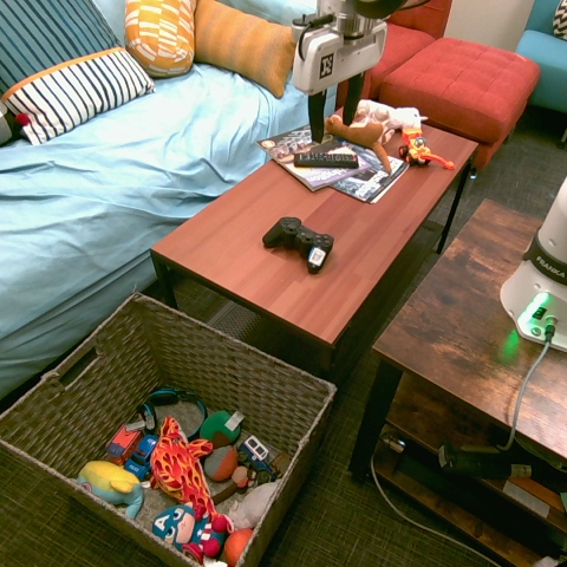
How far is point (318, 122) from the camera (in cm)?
75.5
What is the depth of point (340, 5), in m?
0.637
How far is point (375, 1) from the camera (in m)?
0.530
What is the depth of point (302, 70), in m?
0.661
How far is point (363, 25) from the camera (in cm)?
66.4
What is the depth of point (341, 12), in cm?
64.3
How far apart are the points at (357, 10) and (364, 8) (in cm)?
1.5
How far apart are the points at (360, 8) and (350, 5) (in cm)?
1.9
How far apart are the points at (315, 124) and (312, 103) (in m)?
0.037
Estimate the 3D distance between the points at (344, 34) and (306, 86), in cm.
9.5
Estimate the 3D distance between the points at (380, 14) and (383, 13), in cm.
0.3
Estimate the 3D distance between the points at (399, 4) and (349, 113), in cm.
29.5
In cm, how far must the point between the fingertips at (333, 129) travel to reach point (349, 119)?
4.0
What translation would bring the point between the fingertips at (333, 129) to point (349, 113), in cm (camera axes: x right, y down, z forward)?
2.7, -3.1, 1.1
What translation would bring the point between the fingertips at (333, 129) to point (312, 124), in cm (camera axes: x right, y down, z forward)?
-3.5, 0.7, -4.5
